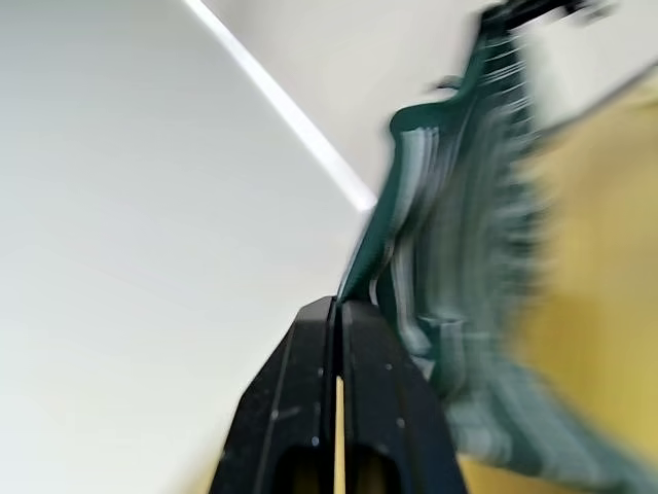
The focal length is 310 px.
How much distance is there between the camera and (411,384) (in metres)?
0.062

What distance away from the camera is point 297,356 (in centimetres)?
6.8

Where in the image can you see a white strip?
(278, 102)

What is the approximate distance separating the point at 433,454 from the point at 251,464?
30mm

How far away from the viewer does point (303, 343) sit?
71mm

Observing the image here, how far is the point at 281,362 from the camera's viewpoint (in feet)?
0.217

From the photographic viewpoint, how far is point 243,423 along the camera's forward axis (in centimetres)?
5.7

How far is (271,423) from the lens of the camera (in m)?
0.057

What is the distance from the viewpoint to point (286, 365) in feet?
0.215

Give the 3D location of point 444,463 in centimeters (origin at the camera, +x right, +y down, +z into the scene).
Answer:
(1.8, 3.1, 5.0)

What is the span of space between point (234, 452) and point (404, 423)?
3.0 cm

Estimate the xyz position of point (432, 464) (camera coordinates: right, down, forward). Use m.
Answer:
(0.016, 0.031, 0.050)

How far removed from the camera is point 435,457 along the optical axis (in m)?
0.051
